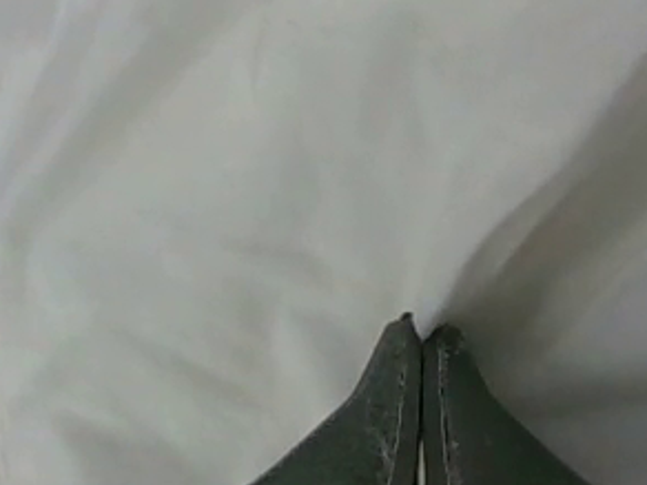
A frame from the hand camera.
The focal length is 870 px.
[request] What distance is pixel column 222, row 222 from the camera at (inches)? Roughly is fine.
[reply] I'd estimate 7 inches.
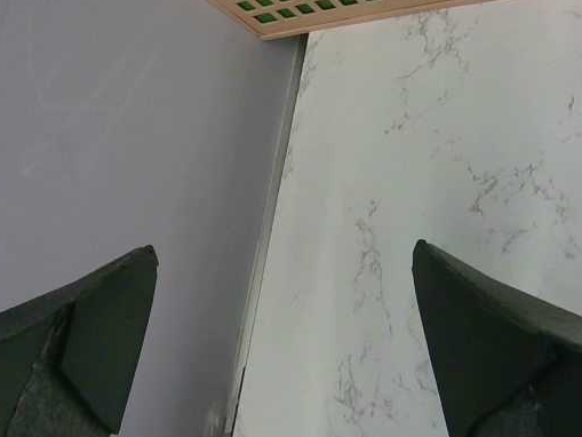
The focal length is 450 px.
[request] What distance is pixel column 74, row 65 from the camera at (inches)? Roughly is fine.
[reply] I'd estimate 12 inches.
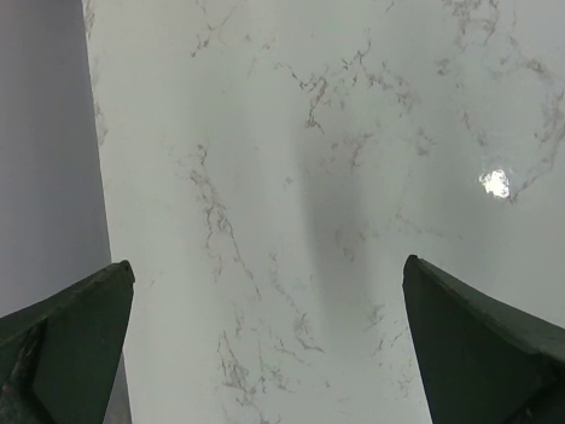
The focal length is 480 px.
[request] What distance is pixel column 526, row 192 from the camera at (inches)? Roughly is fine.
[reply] I'd estimate 7 inches.
